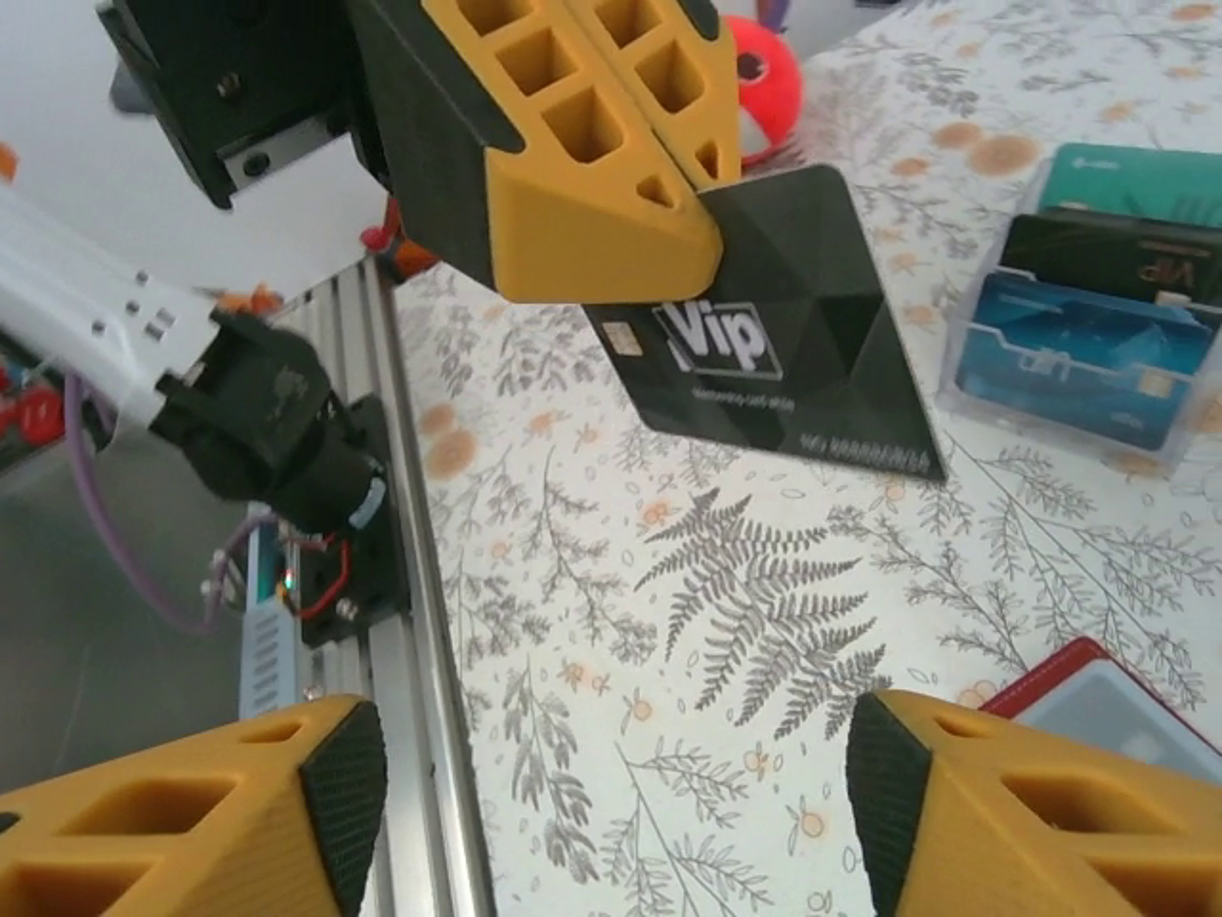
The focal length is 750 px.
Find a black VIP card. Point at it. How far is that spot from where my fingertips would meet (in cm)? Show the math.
Where the fingertips would meet: pixel (617, 731), depth ≈ 9.4 cm
Black VIP card: pixel (1100, 253), depth ≈ 33.4 cm
Ahead = object depth - fingertip depth = 33.4 - 9.4 = 24.0 cm
Right of the fingertips ≈ 21.8 cm
Down from the fingertips ≈ -12.5 cm
Distance = sqrt(ahead^2 + right^2 + down^2) = sqrt(24.0^2 + 21.8^2 + (-12.5)^2) = 34.7 cm
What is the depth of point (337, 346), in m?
0.645
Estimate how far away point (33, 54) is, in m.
0.523
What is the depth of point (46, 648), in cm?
54.5
